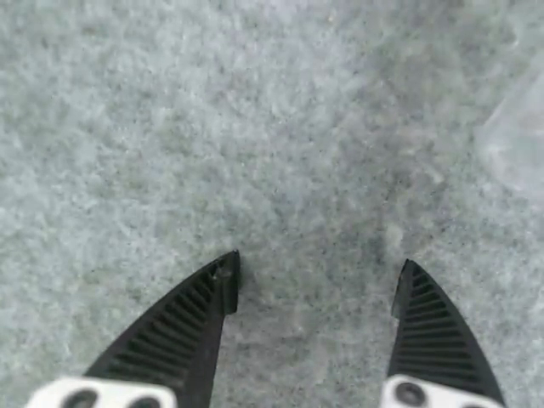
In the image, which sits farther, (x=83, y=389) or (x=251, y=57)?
(x=251, y=57)

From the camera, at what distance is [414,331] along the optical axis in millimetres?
96

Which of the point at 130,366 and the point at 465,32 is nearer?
the point at 130,366

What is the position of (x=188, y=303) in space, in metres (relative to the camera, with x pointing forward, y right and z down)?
(0.101, -0.024, 0.026)

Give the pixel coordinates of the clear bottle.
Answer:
[518,137]

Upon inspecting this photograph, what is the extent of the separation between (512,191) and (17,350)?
171 millimetres

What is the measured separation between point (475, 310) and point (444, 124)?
0.068 m

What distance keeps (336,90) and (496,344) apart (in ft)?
0.360

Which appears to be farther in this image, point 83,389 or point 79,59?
point 79,59

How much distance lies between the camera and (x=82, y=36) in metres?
0.111

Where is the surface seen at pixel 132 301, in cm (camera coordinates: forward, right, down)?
(12.2, -4.7, 3.0)

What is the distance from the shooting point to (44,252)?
117 millimetres

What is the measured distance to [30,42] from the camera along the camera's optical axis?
11.0cm

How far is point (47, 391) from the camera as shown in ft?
0.235

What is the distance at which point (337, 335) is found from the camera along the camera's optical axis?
0.133 metres

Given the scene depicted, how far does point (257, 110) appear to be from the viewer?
0.120 metres

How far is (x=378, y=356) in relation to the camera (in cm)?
13.6

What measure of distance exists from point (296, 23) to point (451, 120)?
60mm
